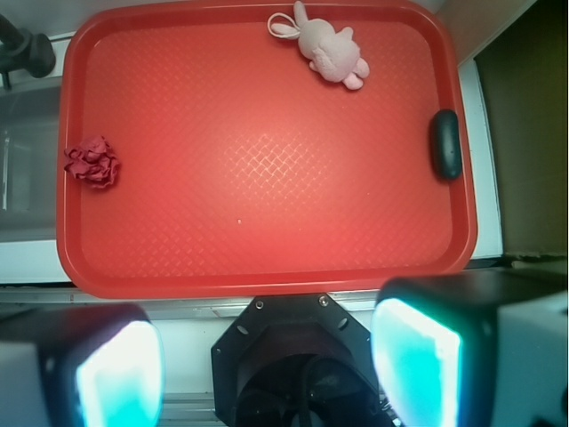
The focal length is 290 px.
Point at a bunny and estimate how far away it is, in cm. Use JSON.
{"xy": [332, 53], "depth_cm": 26.3}
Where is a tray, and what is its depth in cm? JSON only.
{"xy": [266, 268], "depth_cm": 28.3}
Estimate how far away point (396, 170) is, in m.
0.290
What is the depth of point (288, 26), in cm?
28.5
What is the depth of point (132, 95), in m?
0.293
